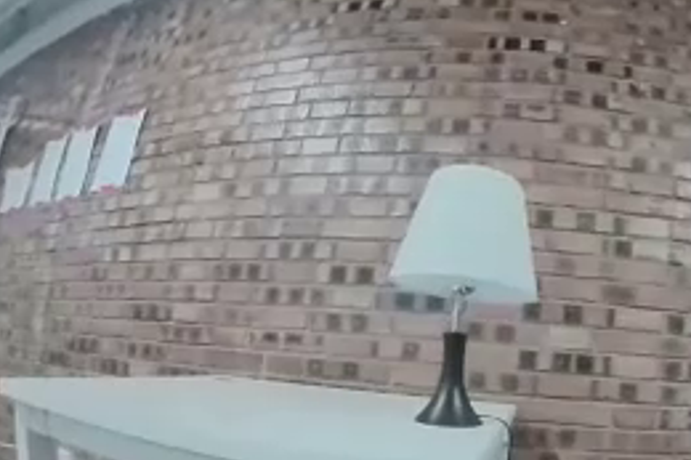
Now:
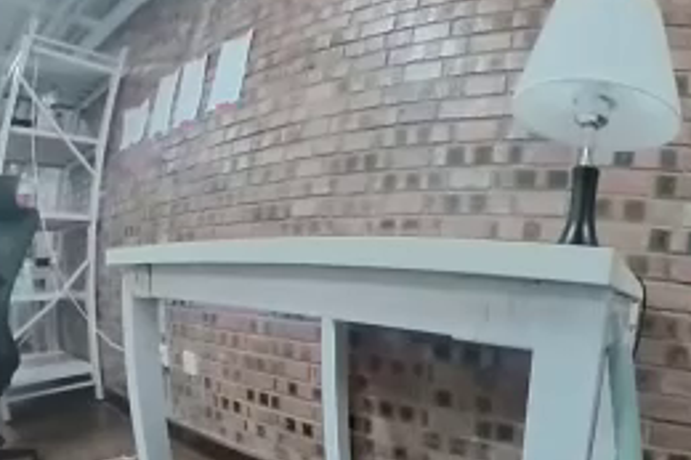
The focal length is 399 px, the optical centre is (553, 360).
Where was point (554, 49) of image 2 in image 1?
[428, 234]
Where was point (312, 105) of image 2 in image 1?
[198, 203]
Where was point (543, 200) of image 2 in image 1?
[421, 323]
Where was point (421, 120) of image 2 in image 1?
[305, 236]
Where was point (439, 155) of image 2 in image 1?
[322, 272]
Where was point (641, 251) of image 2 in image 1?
[512, 369]
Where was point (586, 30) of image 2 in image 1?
[456, 221]
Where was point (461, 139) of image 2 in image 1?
[343, 258]
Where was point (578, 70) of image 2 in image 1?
[447, 264]
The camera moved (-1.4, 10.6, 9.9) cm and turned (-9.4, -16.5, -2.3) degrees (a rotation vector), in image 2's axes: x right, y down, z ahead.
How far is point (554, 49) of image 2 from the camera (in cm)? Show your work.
Match in image 1: (428, 234)
Lens distortion: too large to triangulate
Estimated depth ≈ 37.8 cm
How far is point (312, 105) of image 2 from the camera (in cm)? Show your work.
Match in image 1: (198, 203)
Lens distortion: too large to triangulate
Estimated depth ≈ 97.5 cm
